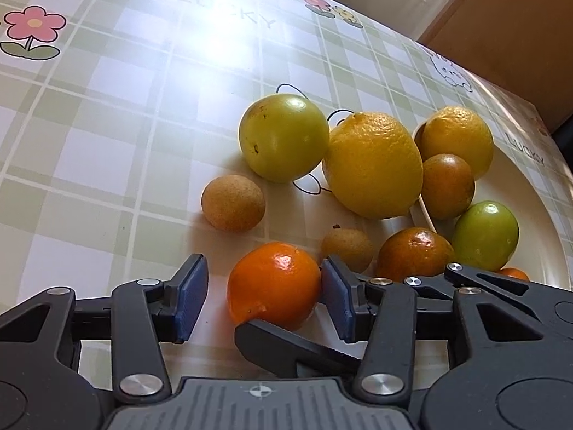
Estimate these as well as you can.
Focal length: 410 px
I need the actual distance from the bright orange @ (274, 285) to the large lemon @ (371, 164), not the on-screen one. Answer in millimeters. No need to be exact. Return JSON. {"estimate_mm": 87}
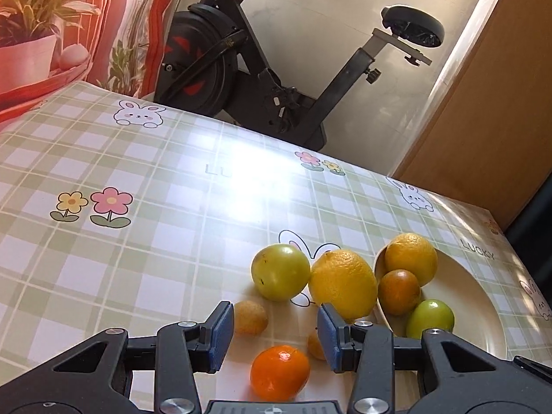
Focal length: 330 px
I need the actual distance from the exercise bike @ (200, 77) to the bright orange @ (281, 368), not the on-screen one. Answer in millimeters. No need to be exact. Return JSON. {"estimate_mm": 1171}
